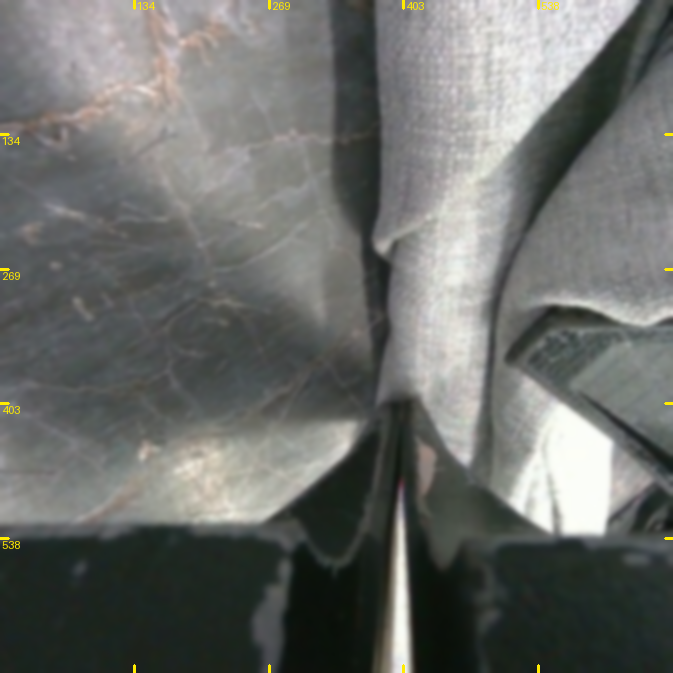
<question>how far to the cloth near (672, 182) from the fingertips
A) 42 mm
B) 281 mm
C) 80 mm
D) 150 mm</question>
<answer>C)</answer>
